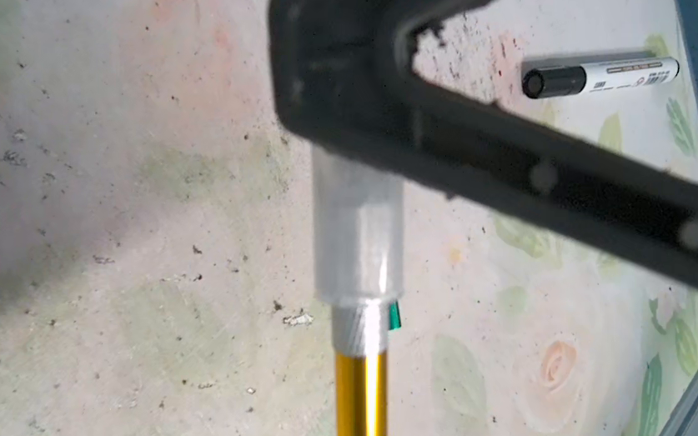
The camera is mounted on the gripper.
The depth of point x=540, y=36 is 27 cm.
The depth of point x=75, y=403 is 15 cm.
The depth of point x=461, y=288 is 24 cm.
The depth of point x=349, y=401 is 8 cm.
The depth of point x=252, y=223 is 19 cm.
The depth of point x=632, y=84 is 31 cm.
